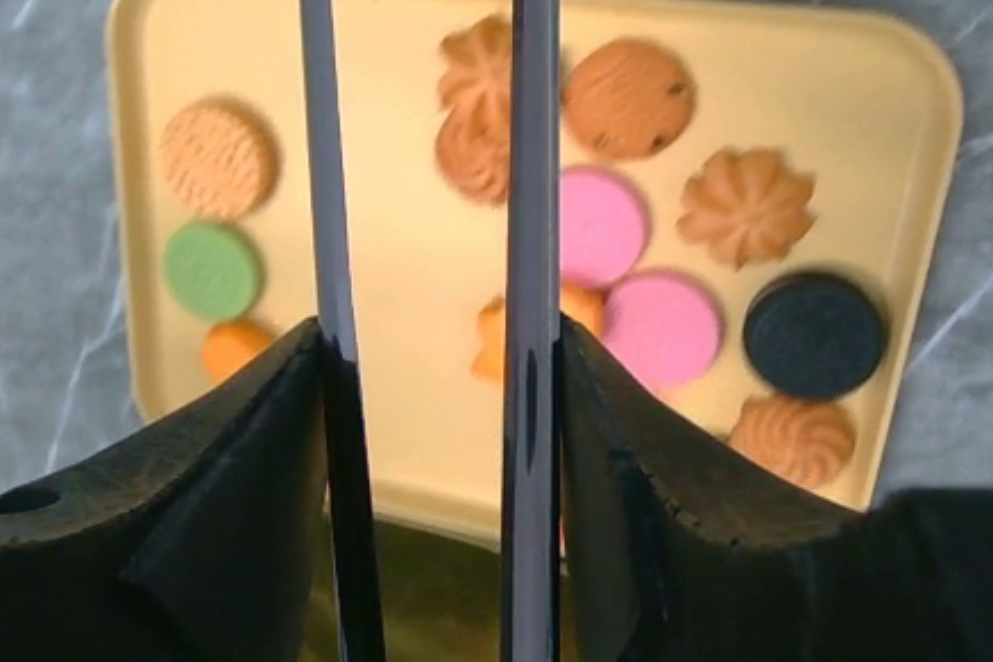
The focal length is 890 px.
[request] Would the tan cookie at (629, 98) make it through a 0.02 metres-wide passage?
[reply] nope
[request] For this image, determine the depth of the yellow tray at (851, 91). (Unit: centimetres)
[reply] It's about 28.7 centimetres away.
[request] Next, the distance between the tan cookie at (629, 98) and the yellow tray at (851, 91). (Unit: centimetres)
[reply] 7.1 centimetres or so.
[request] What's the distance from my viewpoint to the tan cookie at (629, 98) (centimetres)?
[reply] Roughly 30.1 centimetres.
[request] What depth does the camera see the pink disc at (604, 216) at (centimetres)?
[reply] It's 31.8 centimetres away.
